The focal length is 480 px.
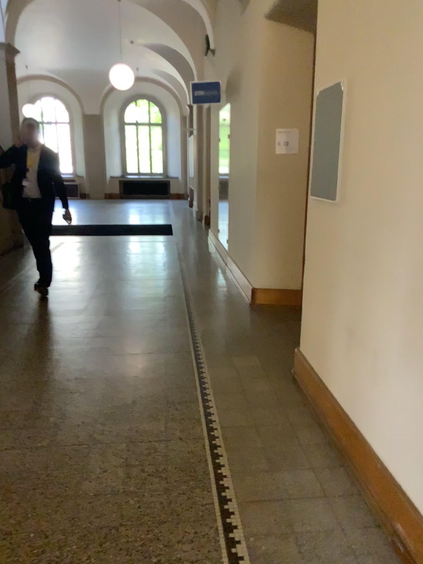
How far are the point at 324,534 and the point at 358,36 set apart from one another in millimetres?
2128

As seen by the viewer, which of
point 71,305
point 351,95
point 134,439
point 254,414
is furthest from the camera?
point 71,305

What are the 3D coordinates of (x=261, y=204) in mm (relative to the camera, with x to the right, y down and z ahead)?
(478, -751, 4603)

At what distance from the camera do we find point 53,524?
6.42 feet

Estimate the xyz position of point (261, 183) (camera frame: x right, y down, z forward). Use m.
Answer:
(0.47, -0.94, 4.55)

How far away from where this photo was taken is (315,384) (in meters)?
2.83

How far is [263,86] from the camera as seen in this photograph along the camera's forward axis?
434cm

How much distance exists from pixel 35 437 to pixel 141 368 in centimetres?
98

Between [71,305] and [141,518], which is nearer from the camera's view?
[141,518]

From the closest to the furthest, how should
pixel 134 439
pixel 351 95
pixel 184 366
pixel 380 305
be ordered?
pixel 380 305 → pixel 351 95 → pixel 134 439 → pixel 184 366

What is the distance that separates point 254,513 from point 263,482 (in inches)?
8.1

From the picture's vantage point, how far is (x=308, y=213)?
302 cm

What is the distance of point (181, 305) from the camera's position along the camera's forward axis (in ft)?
16.0

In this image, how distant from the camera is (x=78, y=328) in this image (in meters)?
4.21

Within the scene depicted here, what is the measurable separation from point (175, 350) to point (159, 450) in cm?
133

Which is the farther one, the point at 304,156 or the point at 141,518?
the point at 304,156

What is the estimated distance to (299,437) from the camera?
2.58 metres

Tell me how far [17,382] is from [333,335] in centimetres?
207

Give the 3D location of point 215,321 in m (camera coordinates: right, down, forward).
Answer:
(0.04, 0.36, 4.41)

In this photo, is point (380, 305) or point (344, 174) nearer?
point (380, 305)

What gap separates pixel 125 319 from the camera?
14.6 ft

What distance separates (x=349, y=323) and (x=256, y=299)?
2559 mm

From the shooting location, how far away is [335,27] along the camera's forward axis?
2.45 metres
